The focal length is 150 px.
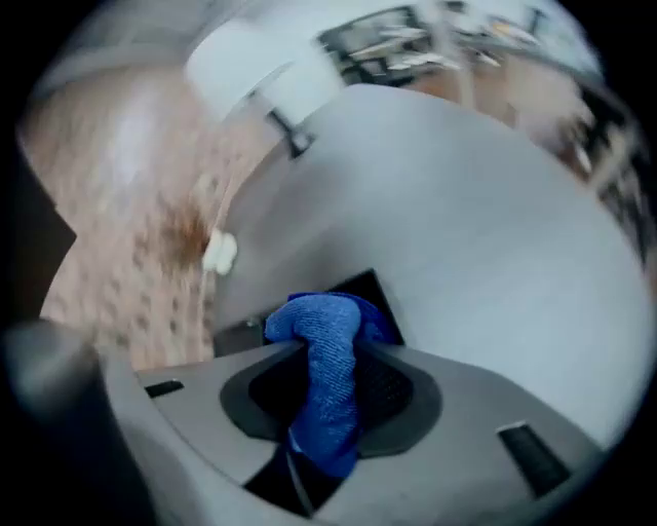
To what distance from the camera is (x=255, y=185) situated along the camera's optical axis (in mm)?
534

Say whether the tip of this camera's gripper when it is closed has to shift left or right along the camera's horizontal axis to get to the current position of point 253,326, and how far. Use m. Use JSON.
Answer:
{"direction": "left", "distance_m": 0.144}

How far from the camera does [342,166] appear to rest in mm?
257

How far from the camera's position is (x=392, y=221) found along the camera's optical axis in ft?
0.56

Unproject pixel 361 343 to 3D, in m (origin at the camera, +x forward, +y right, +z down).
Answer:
(0.093, 0.021, 0.054)

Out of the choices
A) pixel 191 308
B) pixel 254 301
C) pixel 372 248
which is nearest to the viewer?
pixel 372 248

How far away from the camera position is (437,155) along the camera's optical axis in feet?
0.51

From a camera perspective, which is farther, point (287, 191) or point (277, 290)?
point (287, 191)

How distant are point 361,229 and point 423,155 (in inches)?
5.44

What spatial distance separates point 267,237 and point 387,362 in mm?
332

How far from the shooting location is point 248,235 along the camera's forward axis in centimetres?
40.4

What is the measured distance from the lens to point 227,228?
581 mm

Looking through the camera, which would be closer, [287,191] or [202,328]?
[287,191]

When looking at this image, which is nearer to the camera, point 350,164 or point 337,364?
point 337,364

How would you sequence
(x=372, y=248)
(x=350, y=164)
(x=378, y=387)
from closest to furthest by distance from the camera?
(x=378, y=387) → (x=372, y=248) → (x=350, y=164)

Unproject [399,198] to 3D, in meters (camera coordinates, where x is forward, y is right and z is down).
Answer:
(0.173, 0.086, -0.076)

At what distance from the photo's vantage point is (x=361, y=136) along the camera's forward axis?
0.26 m

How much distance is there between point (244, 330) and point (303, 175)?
37.0cm

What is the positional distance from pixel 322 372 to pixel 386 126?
369 mm

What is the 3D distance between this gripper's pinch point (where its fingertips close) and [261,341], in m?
0.20

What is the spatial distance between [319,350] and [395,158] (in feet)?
0.83

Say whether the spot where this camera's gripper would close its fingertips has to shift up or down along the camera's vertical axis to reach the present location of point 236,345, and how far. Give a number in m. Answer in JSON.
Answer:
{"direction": "down", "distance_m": 0.143}

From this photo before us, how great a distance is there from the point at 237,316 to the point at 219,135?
1.56m

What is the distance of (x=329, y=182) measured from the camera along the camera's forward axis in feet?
0.86

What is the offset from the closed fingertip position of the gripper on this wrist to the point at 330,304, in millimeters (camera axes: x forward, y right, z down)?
(-4, 7, -23)

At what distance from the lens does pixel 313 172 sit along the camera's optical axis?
309 millimetres

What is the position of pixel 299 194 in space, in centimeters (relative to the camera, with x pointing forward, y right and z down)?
(31.0, -6.4, -13.9)
